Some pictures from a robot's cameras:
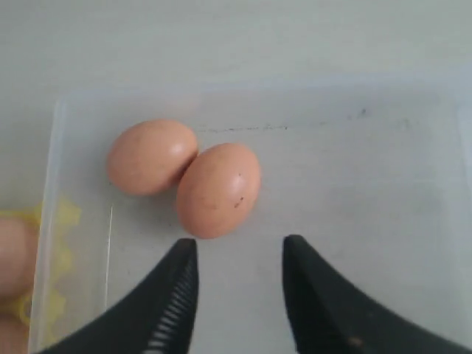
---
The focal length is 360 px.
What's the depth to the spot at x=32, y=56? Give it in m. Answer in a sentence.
Looking through the camera, the spot at x=32, y=56 is about 0.288 metres away.
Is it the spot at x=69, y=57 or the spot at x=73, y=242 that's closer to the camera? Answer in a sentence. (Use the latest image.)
Between the spot at x=69, y=57 and the spot at x=73, y=242, the one closer to the camera is the spot at x=73, y=242.
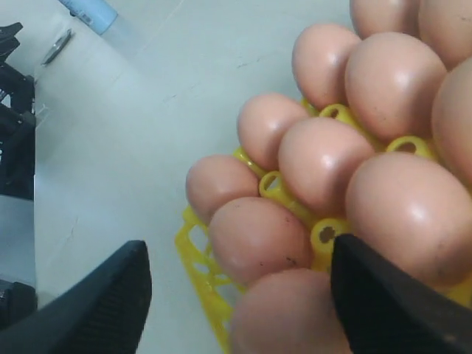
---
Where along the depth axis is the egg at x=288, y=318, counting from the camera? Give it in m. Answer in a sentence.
The distance between the lens and the egg at x=288, y=318 is 0.113 metres.
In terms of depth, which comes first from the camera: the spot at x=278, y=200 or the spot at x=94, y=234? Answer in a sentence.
Comparing the spot at x=278, y=200 and the spot at x=94, y=234, the smaller distance from the camera belongs to the spot at x=278, y=200.
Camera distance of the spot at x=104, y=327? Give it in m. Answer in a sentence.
The spot at x=104, y=327 is at a depth of 0.070 metres.
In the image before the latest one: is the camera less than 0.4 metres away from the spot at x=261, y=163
yes
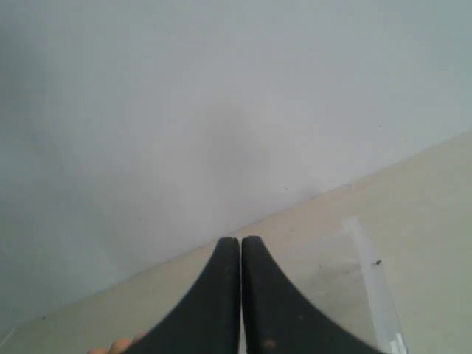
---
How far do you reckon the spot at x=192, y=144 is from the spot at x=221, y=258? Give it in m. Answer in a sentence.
In the real scene, the spot at x=192, y=144 and the spot at x=221, y=258 are separated by 0.618 metres, point to point.
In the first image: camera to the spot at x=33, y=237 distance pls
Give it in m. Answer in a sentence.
The camera's distance to the spot at x=33, y=237 comes out to 0.196 metres.
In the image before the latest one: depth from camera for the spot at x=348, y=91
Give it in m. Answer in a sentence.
The distance between the lens and the spot at x=348, y=91 is 0.175 metres.
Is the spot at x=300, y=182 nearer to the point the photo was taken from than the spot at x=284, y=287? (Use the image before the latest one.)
no
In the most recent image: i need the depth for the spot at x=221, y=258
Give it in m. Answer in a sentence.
Measured from the camera, the spot at x=221, y=258 is 0.100 metres away.
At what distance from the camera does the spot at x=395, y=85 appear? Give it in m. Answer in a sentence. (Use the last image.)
The spot at x=395, y=85 lies at roughly 0.623 metres from the camera.
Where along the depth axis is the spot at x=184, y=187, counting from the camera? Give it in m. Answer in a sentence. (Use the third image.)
The spot at x=184, y=187 has a depth from the camera of 0.757 metres.
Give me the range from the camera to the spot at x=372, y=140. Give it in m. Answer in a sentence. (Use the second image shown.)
The distance from the camera to the spot at x=372, y=140 is 0.175 metres.
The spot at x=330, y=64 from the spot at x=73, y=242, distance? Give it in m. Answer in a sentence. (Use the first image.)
As the crow flies, the spot at x=330, y=64 to the spot at x=73, y=242 is 0.205 metres.
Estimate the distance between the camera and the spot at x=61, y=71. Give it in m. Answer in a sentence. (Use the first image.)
The spot at x=61, y=71 is at a depth of 0.281 metres.
